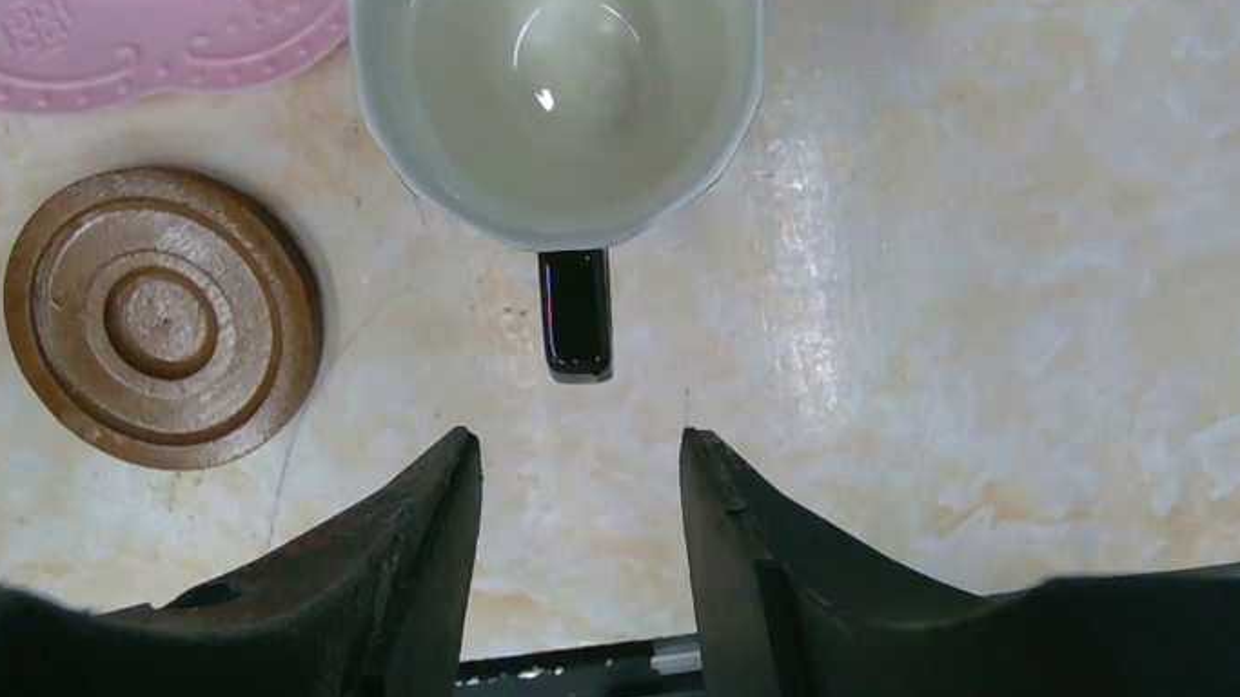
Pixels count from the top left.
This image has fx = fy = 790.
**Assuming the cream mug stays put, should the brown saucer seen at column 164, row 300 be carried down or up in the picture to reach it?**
up

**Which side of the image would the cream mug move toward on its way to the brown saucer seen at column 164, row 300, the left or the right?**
left

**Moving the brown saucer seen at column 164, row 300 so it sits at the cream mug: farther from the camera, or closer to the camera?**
closer

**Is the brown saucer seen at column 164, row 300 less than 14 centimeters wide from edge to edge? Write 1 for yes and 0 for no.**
1

